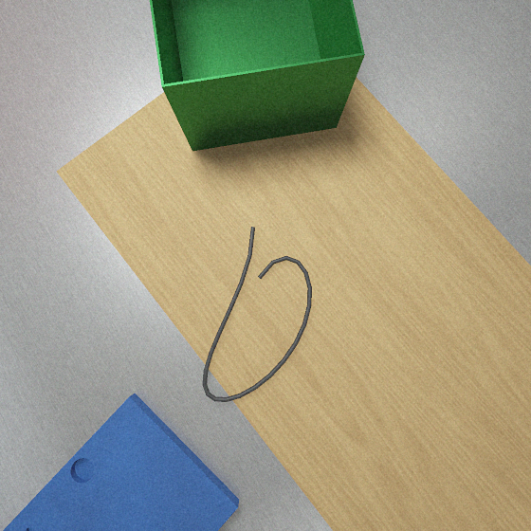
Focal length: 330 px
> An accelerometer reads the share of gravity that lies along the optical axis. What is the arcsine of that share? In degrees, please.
83 deg
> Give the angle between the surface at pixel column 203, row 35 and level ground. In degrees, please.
0 deg
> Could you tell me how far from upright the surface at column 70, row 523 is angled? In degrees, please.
90 deg
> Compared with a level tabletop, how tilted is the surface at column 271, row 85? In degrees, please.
90 deg
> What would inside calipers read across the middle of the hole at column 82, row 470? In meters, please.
0.02 m
